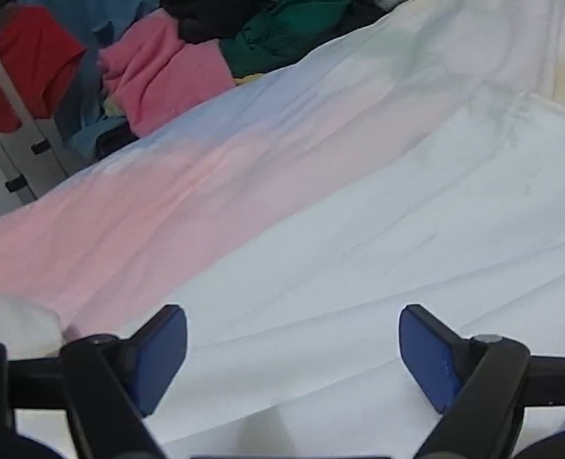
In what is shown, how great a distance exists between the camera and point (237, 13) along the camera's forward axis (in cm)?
126.3

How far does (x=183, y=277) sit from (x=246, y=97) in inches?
10.80

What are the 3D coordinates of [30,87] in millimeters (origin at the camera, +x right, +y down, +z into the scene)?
(-646, -354, 1203)

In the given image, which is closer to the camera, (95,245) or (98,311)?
(98,311)

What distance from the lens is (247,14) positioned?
4.148ft

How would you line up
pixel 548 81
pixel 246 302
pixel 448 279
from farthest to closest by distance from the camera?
pixel 548 81
pixel 246 302
pixel 448 279

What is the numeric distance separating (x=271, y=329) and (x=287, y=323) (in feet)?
0.033

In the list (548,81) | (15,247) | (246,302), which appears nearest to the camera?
(246,302)

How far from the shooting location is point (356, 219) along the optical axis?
14.15 inches

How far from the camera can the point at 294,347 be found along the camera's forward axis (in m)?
0.284

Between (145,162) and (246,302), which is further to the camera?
(145,162)

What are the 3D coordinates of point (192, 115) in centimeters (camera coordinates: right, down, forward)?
(-10.2, -12.8, 58.2)

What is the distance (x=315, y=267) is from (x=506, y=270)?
0.121 m

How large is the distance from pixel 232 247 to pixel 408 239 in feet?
0.417

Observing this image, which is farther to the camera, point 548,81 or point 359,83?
point 359,83

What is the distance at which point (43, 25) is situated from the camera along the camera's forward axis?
114.6 centimetres

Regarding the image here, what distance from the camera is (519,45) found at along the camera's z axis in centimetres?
47.3

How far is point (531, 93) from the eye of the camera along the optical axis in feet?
1.301

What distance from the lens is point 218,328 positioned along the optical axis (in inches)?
12.55

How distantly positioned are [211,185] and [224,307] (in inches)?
6.18

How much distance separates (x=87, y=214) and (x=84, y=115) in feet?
3.385

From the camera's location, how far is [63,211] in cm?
52.2

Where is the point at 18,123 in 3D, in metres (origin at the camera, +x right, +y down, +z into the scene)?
(-0.692, -0.268, 1.238)
